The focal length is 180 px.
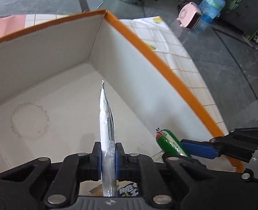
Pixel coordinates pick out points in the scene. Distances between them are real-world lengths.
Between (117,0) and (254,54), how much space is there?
2.500 meters

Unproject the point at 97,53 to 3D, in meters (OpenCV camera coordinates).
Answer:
(-0.051, -0.086, 0.290)

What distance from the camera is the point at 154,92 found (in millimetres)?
255

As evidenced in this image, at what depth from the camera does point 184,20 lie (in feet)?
4.841

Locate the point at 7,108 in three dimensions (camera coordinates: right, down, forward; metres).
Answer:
(-0.169, 0.006, 0.211)

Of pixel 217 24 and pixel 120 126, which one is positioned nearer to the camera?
pixel 120 126

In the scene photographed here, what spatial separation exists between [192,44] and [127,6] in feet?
2.066

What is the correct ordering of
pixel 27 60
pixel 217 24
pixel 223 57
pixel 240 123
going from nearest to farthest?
pixel 27 60
pixel 240 123
pixel 223 57
pixel 217 24

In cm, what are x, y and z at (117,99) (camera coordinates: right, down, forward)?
(-1.9, -0.9, 29.7)

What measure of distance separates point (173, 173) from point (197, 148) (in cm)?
12.7

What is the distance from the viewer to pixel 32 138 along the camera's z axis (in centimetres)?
21.1

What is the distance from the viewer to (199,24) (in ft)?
5.752

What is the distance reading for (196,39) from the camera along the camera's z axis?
1504 millimetres

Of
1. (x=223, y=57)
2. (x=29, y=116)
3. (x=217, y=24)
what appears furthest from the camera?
(x=217, y=24)

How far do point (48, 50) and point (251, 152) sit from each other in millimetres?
264

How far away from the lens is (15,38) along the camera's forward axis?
151 millimetres

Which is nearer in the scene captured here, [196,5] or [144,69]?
[144,69]

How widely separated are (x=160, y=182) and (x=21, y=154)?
196 millimetres

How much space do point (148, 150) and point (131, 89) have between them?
3.98 inches

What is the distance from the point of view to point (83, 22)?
0.217 metres

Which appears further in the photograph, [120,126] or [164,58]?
[164,58]

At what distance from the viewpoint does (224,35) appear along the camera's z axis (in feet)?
6.562

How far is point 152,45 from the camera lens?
0.421 meters
